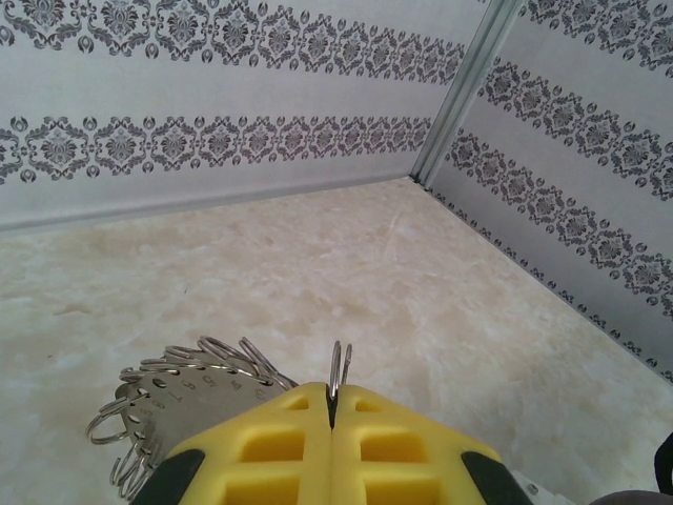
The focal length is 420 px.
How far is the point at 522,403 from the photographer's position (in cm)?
43.7

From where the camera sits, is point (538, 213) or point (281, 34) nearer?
point (281, 34)

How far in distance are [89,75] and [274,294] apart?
28.1cm

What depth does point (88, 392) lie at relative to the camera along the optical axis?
1.031 feet

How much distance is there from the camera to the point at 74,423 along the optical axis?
0.967 ft

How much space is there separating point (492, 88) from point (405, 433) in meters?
0.782

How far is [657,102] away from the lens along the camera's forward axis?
0.560 meters

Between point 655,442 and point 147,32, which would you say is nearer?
point 147,32

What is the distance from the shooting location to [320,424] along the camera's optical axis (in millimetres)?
72

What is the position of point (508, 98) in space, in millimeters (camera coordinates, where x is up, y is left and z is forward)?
(272, -309, 709)

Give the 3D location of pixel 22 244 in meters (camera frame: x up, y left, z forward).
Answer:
(0.011, 0.298, 0.397)

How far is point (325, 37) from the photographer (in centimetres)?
52.9

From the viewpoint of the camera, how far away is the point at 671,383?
60.9 centimetres

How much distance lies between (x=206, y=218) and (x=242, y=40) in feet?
0.692

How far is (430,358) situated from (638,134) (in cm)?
45.6

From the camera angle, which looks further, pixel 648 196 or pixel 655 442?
pixel 648 196

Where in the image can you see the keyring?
(174, 394)

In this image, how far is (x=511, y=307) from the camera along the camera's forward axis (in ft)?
1.860
